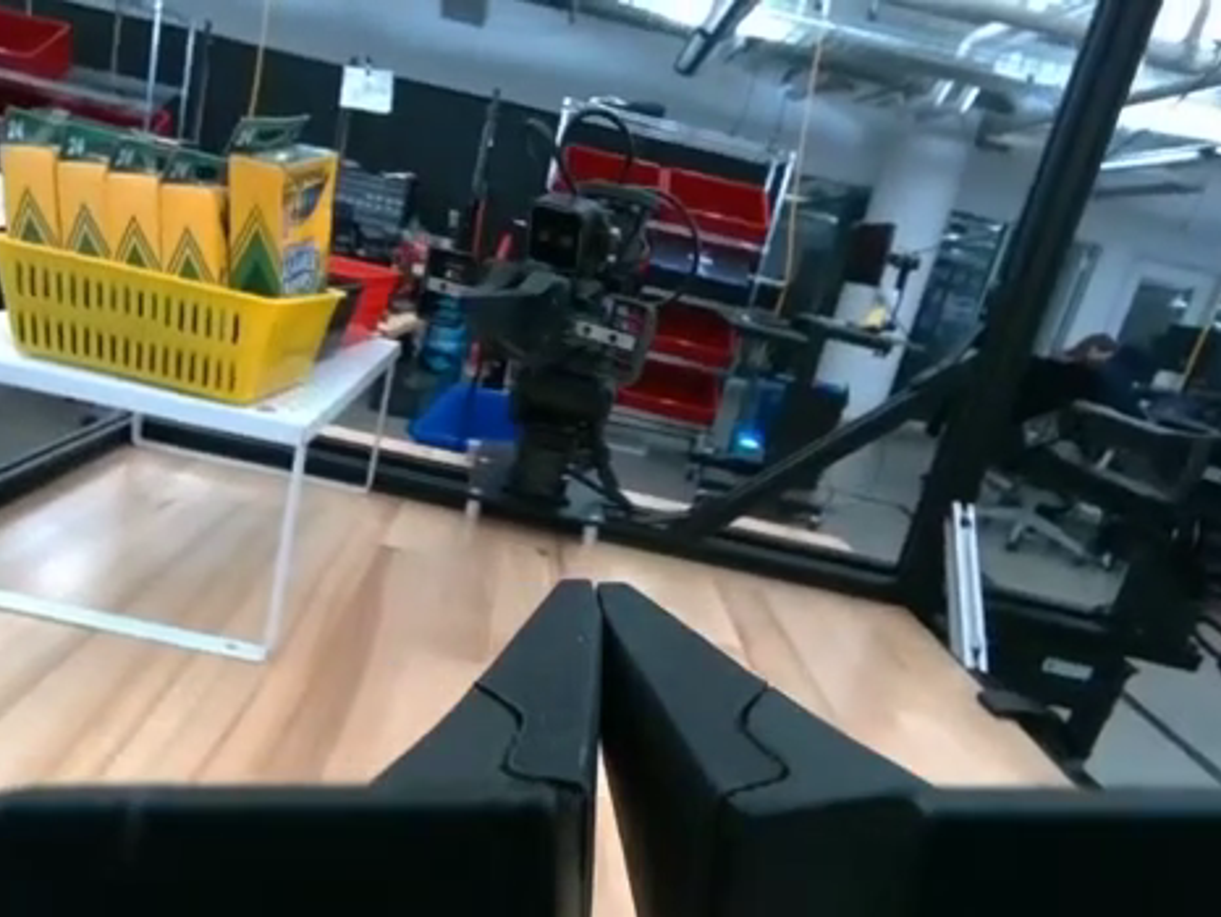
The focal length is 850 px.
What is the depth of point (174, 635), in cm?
46.6
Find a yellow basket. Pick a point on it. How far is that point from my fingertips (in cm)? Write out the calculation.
Where the fingertips would meet: at (599, 627), depth ≈ 11.0 cm
Yellow basket: at (203, 339), depth ≈ 41.6 cm
Ahead = object depth - fingertip depth = 41.6 - 11.0 = 30.6 cm
Right of the fingertips ≈ -16.6 cm
Down from the fingertips ≈ -8.8 cm
Total distance = √(ahead² + right² + down²) = √(30.6² + (-16.6)² + (-8.8)²) = 35.9 cm
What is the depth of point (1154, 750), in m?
2.525
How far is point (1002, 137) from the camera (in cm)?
386.6
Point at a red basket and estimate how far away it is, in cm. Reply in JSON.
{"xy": [22, 48], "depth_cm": 376.9}
